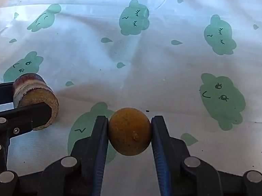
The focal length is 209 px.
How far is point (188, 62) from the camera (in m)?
0.220
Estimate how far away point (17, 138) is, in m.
0.156
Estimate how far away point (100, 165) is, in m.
0.087
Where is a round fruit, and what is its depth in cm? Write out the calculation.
Pixel: (129, 132)
Edges: (130, 107), (130, 156)
Apparent span = 156 − 107 = 49 px
True span ≈ 2.7 cm
Distance = focal length × true span / apparent span = 209 × 2.7 / 49 = 11.5 cm
